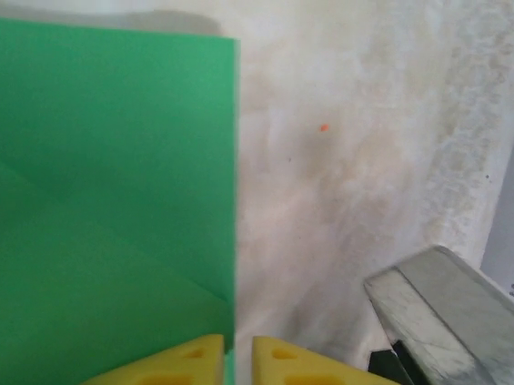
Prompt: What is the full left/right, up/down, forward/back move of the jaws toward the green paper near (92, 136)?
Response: 2.4 cm to the left, 5.9 cm up, 1.2 cm back

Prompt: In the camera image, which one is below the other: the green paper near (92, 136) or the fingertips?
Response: the fingertips

